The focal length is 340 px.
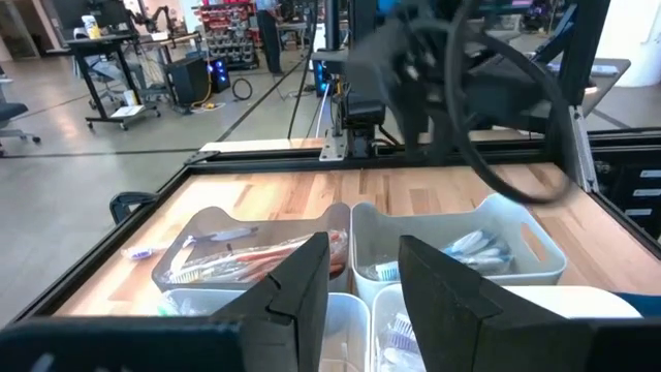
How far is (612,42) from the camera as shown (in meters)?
3.471

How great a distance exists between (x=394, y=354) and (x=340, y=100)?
0.461 m

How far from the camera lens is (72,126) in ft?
13.000

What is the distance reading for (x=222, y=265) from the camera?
34.7cm

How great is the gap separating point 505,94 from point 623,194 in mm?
594

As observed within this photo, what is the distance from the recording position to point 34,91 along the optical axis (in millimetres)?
4261

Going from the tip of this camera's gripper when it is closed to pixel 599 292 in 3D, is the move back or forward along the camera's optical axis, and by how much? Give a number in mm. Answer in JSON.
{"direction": "forward", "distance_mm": 153}

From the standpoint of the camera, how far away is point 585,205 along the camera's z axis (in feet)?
1.643

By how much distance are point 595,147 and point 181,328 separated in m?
0.804

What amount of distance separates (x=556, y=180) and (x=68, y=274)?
75.5 cm

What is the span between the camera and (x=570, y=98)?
0.569m

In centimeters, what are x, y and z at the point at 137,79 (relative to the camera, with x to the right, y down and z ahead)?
(-242.2, -136.2, 410.8)

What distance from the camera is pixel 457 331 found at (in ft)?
0.220

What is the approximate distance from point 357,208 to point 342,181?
0.775ft

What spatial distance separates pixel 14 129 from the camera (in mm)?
3551

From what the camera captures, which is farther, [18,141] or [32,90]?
[32,90]

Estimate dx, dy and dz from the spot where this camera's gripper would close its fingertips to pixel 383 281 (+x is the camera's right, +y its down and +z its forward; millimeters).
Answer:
(33, 61, 179)

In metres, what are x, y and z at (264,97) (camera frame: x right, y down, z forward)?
(-0.849, -1.132, 4.142)

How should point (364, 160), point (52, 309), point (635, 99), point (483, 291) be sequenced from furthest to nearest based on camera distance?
point (635, 99), point (364, 160), point (52, 309), point (483, 291)

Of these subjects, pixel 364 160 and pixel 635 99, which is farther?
pixel 635 99

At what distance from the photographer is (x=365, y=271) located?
304 mm

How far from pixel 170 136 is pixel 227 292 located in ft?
11.811

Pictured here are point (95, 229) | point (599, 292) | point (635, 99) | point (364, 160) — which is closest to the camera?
point (599, 292)

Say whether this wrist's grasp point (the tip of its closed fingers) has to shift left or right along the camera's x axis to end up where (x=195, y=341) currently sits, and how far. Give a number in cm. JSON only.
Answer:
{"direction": "left", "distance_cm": 2.5}

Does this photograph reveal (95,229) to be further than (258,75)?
No

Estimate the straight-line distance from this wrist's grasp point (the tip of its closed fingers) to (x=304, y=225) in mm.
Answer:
322

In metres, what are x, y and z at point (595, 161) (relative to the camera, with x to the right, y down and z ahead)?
(0.486, -0.051, 0.614)
